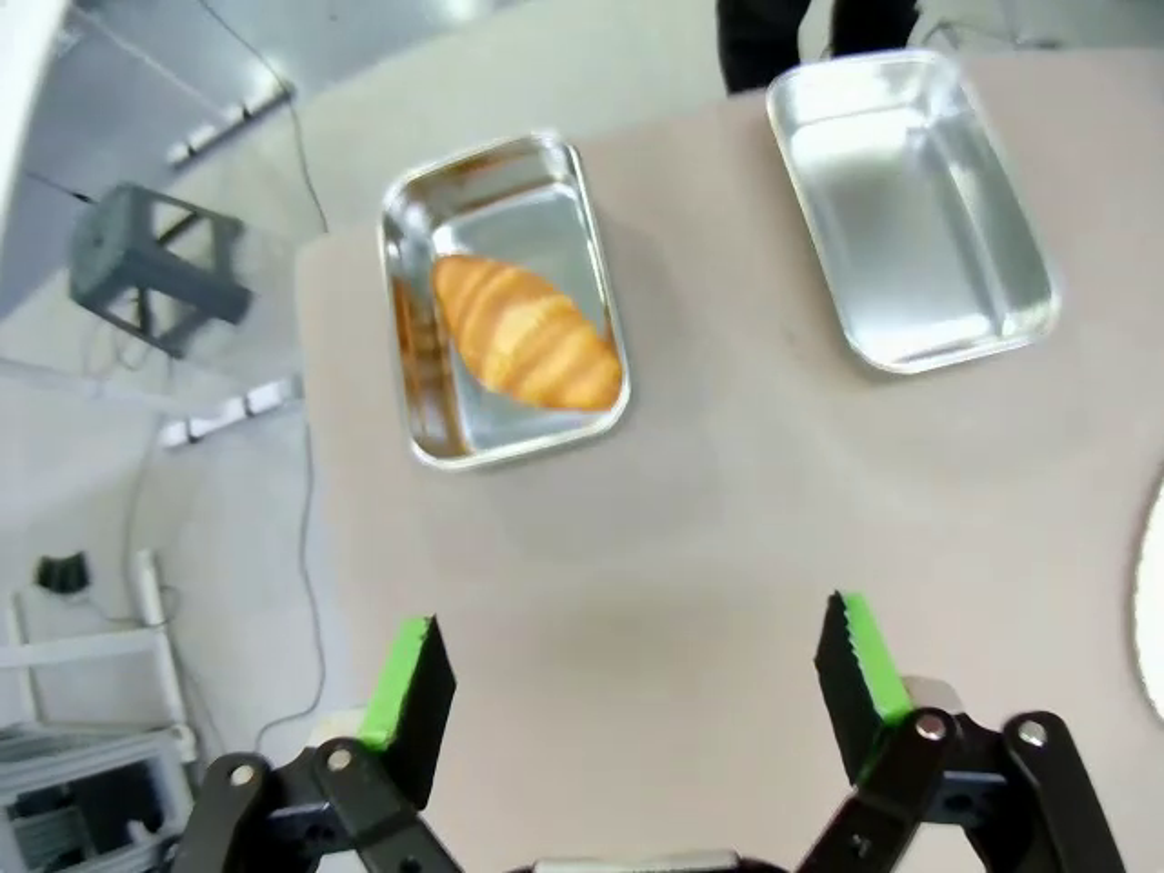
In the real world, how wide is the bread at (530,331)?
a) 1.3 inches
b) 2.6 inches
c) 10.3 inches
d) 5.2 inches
b
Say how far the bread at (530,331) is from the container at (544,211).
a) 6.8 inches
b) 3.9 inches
b
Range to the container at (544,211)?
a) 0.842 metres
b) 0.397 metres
b
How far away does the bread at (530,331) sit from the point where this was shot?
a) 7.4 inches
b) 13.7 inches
b
